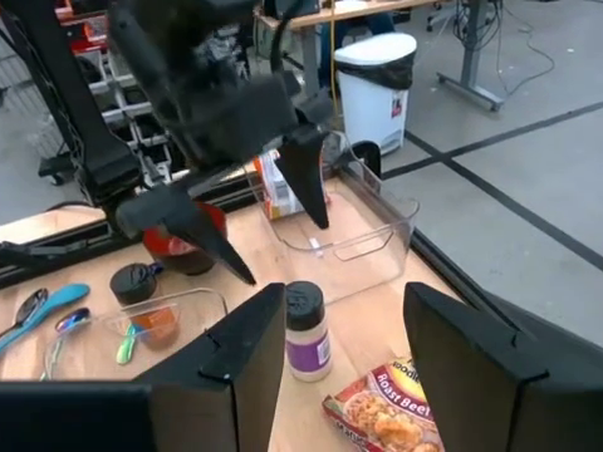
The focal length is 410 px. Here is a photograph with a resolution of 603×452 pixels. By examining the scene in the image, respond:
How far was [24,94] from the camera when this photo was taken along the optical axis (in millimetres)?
2321

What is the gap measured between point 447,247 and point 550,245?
0.422m

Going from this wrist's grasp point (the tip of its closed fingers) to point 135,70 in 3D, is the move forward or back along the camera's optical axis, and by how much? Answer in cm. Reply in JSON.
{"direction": "forward", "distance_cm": 16.6}

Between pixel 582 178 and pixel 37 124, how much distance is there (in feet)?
10.063

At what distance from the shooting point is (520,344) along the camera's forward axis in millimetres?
68

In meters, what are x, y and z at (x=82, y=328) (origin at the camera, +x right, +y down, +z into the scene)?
(-0.284, 0.133, 0.524)

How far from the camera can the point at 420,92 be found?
3062 mm

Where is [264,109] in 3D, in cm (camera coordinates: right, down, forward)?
(-2.2, -6.8, 23.8)

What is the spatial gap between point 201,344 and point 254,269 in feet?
1.665

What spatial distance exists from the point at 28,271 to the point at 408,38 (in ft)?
6.844

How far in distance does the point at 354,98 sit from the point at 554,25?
309.0 centimetres

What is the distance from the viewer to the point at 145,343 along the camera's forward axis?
481 millimetres

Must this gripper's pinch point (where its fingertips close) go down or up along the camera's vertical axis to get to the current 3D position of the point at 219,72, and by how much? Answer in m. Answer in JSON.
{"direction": "up", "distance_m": 0.120}

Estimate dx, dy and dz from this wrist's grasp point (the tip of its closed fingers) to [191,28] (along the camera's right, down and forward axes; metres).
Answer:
(-0.073, -0.131, 0.119)

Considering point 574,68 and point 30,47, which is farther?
point 574,68

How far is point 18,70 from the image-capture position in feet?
7.341

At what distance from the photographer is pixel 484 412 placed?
6.7 centimetres

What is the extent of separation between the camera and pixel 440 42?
393.9cm

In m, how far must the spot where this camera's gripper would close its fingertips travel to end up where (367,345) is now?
0.371

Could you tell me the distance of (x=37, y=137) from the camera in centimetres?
249.3

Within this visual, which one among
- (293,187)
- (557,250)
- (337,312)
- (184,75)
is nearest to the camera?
(184,75)

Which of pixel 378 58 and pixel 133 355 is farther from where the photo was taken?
pixel 378 58

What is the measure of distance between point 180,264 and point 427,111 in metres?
2.634

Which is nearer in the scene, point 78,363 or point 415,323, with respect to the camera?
point 415,323

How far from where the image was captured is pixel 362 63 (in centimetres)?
199.2

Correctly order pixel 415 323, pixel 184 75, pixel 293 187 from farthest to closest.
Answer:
pixel 293 187 → pixel 184 75 → pixel 415 323

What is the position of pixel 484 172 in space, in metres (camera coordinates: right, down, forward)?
(0.975, -0.284, 2.145)
